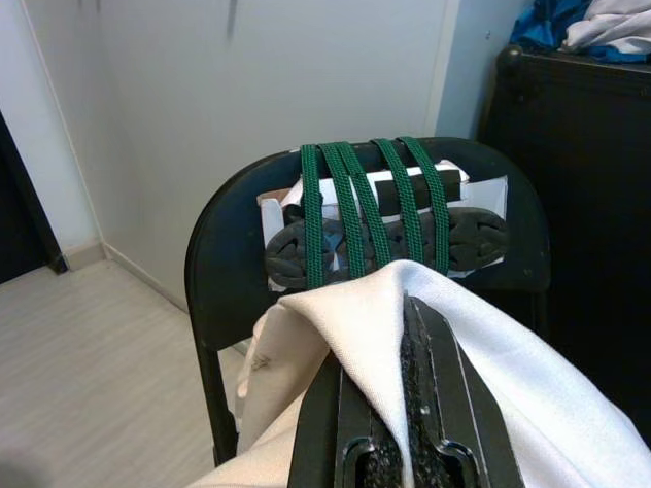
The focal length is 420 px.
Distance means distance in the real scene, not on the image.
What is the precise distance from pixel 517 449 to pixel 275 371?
0.070m

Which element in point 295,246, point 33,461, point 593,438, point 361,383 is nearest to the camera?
point 361,383

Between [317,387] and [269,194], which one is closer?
[317,387]

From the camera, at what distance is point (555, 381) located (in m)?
0.102

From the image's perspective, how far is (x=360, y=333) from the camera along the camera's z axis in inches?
3.16

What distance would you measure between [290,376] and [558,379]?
71 millimetres

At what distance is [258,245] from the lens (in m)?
0.435

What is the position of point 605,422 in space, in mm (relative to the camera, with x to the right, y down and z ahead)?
(66, 42, 97)

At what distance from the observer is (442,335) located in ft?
0.277

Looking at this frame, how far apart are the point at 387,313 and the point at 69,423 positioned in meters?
1.162

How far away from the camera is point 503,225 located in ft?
1.485

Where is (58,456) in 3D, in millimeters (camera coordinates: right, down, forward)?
(-590, 470, 919)

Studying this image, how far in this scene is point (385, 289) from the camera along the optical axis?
0.310ft

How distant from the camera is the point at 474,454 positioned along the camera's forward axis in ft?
0.202

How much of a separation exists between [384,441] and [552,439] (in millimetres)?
52

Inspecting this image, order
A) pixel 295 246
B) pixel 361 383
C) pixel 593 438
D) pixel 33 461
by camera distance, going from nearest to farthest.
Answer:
pixel 361 383 → pixel 593 438 → pixel 295 246 → pixel 33 461

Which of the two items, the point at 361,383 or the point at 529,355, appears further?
the point at 529,355

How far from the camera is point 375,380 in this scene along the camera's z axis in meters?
0.071

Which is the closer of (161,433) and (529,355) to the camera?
(529,355)

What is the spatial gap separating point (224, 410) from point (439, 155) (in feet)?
1.241

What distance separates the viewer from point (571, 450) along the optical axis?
0.091 meters

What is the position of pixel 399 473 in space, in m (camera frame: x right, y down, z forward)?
(0.011, 0.034, 0.062)

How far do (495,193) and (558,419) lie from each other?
1.343 feet
